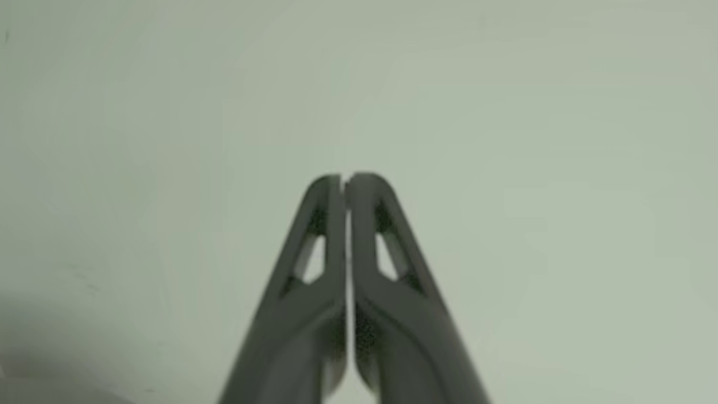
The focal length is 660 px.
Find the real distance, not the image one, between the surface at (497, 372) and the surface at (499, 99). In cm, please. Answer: 37.9
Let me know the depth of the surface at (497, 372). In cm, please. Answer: 83.8
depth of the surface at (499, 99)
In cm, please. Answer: 61.2
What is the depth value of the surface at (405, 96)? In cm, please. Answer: 61.0
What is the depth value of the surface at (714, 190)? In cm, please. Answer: 67.2
